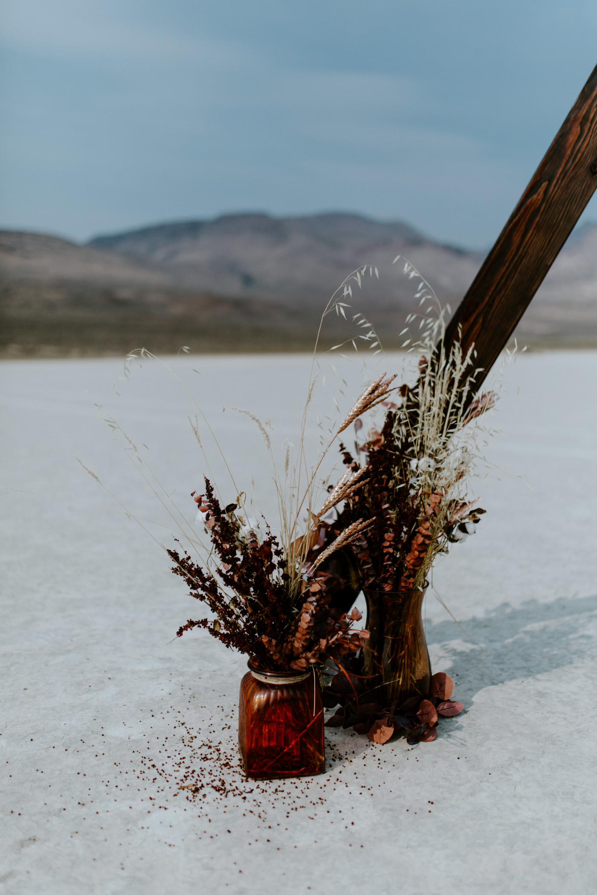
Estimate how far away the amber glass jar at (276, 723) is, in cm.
206.4
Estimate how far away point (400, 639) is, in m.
2.33
